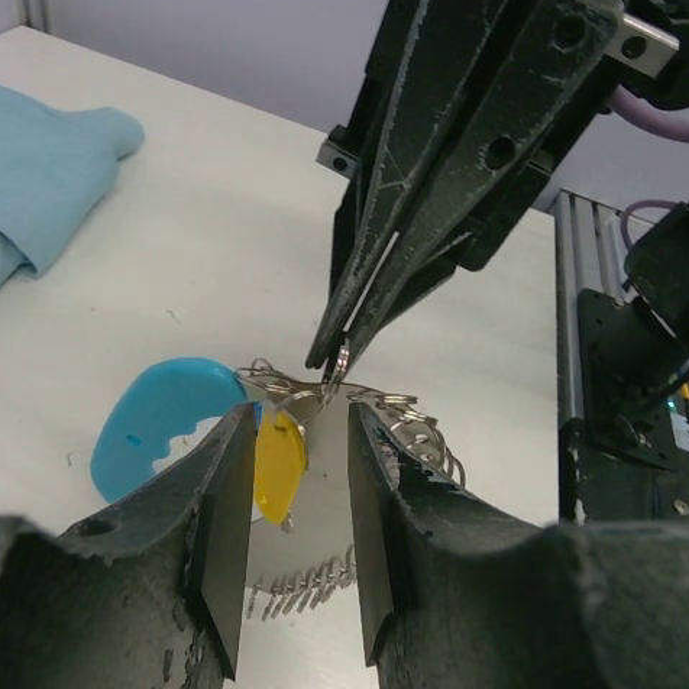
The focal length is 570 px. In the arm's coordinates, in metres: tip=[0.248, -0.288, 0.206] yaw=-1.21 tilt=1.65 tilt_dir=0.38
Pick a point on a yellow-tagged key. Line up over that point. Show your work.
Yellow-tagged key: at (278, 449)
Where the gripper would land: (286, 460)
Error right in the image ≈ -0.003 m
Error up in the image ≈ 0.004 m
Image right, in the arm's axes = (cos(yaw), sin(yaw)) = (cos(-1.21), sin(-1.21)) = (0.353, -0.936)
Image up, in the arm's axes = (-sin(yaw), cos(yaw)) = (0.936, 0.353)
Move = error right × image right + error up × image up = -0.003 × (0.353, -0.936) + 0.004 × (0.936, 0.353) = (0.003, 0.004) m
Goal = tip + move = (0.248, -0.288) + (0.003, 0.004) = (0.251, -0.284) m
Distance to move = √(0.003² + 0.004²) = 0.005 m
Already lined up (within 0.02 m)? 0.005 < 0.02, so yes
